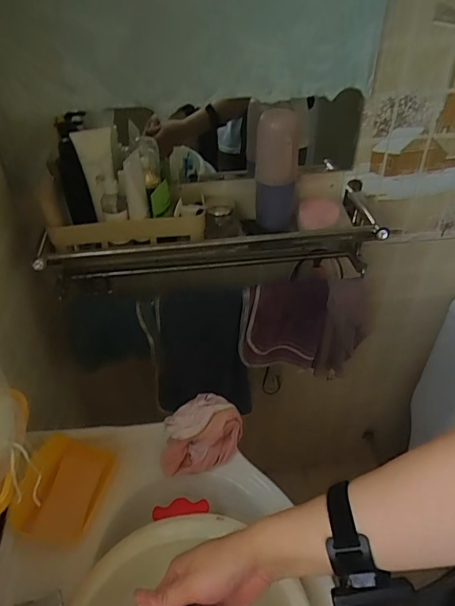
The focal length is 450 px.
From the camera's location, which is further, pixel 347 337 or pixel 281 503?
pixel 347 337

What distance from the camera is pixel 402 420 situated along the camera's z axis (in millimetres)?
1332

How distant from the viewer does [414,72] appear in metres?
0.70

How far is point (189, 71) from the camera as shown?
726mm

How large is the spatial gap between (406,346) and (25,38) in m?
0.99

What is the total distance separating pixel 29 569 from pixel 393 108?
85.7 cm

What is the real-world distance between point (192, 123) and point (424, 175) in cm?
64.1

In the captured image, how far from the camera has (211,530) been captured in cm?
57.1

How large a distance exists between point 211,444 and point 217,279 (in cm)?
33.2

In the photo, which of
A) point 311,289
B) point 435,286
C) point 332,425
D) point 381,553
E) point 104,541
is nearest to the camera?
point 381,553

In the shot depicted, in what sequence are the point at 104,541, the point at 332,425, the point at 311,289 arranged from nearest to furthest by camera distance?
the point at 104,541, the point at 311,289, the point at 332,425

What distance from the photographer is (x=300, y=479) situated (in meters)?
1.37

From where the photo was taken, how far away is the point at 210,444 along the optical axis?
65.4 centimetres

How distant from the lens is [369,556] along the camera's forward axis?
374 millimetres

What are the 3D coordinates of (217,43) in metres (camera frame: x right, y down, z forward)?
(-0.014, -0.376, 0.651)

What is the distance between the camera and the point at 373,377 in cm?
117.0

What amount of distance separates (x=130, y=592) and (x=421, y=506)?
1.259ft

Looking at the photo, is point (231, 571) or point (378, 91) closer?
point (231, 571)

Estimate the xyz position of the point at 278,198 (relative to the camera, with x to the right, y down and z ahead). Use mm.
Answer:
(90, -184, 788)

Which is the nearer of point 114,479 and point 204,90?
point 114,479

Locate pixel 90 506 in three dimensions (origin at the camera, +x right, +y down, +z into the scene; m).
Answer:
(-0.185, 0.275, 0.606)

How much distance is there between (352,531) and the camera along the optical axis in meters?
0.38

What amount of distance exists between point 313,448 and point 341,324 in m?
0.60
